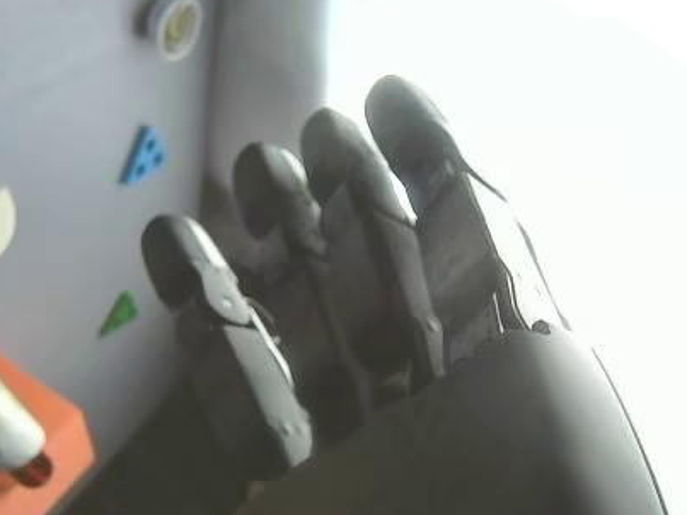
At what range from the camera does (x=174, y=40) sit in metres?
0.420

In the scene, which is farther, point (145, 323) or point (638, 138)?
point (145, 323)

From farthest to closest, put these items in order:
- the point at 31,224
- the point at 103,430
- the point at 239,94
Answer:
the point at 103,430
the point at 239,94
the point at 31,224

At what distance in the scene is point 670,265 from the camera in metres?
0.452

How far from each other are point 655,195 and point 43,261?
1.489 ft

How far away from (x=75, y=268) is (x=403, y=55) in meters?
0.308

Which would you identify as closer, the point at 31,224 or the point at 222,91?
the point at 31,224

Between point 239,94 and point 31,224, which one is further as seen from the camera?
point 239,94

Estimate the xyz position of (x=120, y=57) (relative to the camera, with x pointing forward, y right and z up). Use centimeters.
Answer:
(39.6, -15.0, 13.3)

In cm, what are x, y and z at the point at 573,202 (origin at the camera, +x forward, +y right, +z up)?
(45.6, 18.0, 4.2)

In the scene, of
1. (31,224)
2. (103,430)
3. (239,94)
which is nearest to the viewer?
(31,224)

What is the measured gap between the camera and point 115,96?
16.11 inches

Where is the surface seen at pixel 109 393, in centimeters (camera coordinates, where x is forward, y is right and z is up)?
(64.3, -27.7, -16.0)

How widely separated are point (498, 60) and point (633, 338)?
0.276 m

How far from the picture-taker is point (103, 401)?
0.639m

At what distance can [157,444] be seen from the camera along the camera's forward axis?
82.0 centimetres

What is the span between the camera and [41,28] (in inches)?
12.87

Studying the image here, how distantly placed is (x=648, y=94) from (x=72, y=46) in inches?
14.21

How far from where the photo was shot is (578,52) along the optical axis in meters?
0.390

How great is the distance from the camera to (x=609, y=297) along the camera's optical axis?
495mm

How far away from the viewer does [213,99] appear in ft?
1.756

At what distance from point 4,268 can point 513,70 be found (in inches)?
14.89

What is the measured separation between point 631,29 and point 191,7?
11.28 inches
